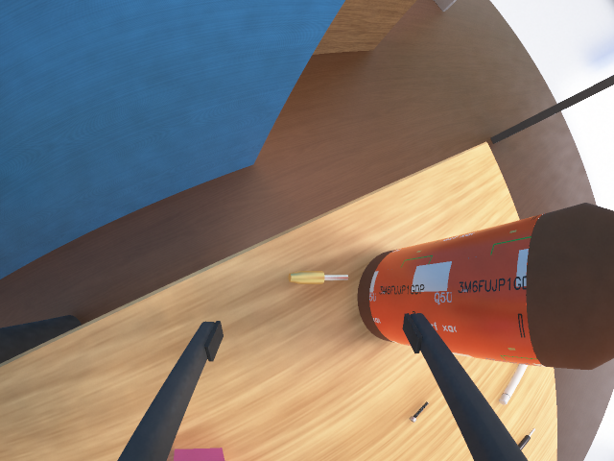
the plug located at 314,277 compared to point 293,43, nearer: the plug located at 314,277
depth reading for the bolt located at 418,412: 0.19 m
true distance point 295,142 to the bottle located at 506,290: 1.08 m
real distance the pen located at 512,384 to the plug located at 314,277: 0.26 m
